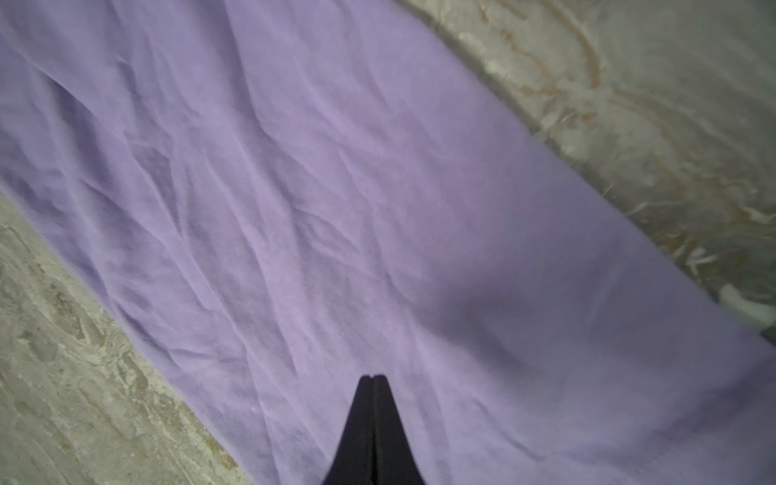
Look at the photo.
end-effector offset to the lavender shirt at 336,210 = left by 2.1 centimeters / up by 3.9 centimeters / forward by 6.3 centimeters
